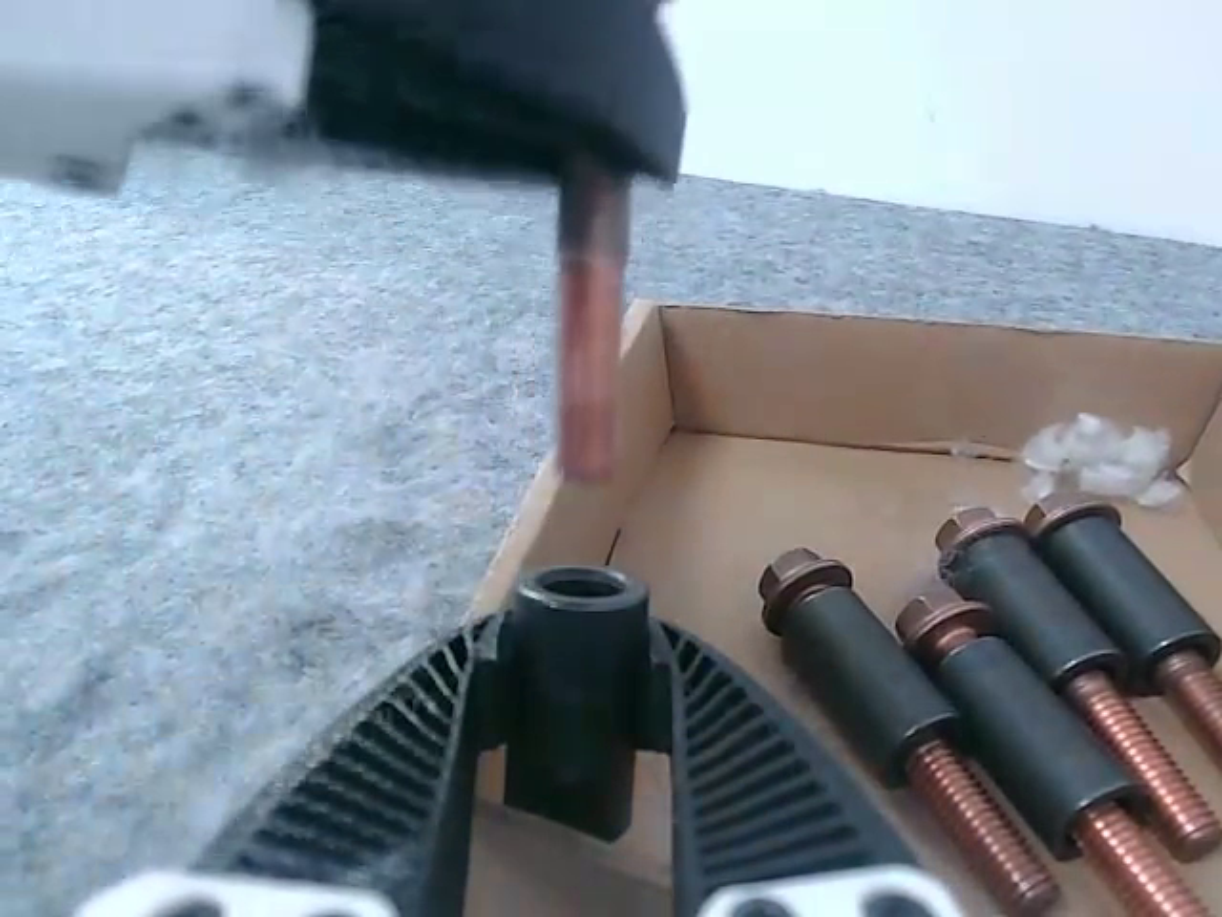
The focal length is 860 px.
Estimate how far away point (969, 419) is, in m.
0.216
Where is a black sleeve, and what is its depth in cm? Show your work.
Pixel: (577, 726)
Endpoints: (585, 566), (585, 833)
Span in the image = 833 − 566 = 267 px
Real span ≈ 3.7 cm
Distance = focal length × real span / span in the image = 860 × 3.7 / 267 = 11.9 cm
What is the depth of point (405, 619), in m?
0.195
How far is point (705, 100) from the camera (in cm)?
39.6
